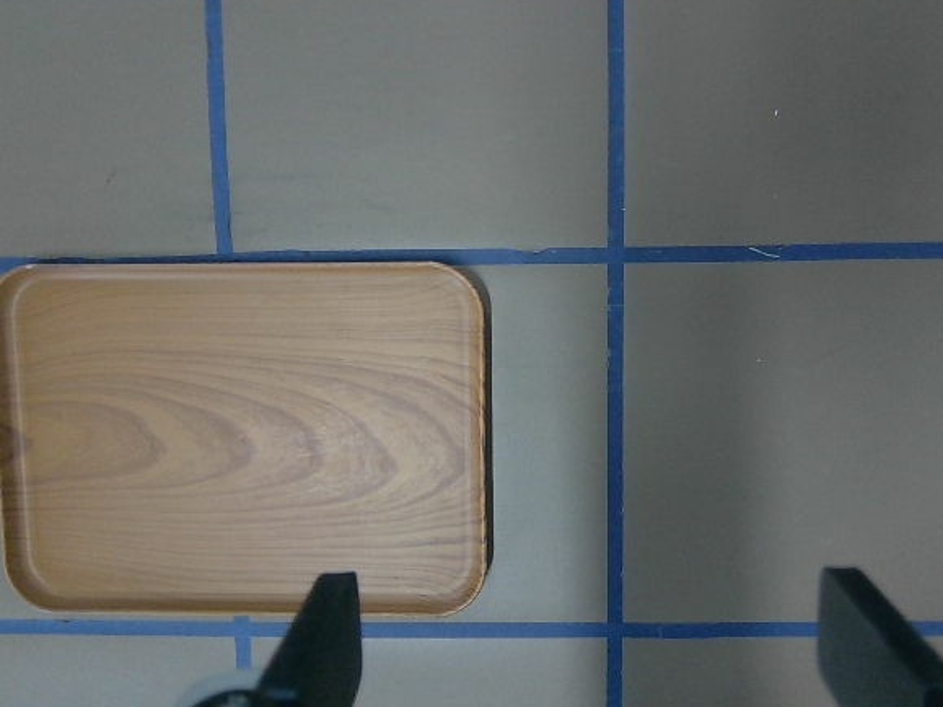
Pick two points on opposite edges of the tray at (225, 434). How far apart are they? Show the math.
Actual span ≈ 22.4 cm
Edges: (243, 264), (243, 610)
Span in the image = 610 - 264 = 346 px
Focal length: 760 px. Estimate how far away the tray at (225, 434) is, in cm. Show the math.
Distance from the camera = focal length * actual span / span in the image = 760 * 22.4 / 346 = 49.2 cm
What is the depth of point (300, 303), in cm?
47.3
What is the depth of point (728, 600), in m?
0.483
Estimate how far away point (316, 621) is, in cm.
12.8
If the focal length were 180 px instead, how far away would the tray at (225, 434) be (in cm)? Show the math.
Distance from the camera = focal length * actual span / span in the image = 180 * 22.4 / 346 = 11.7 cm
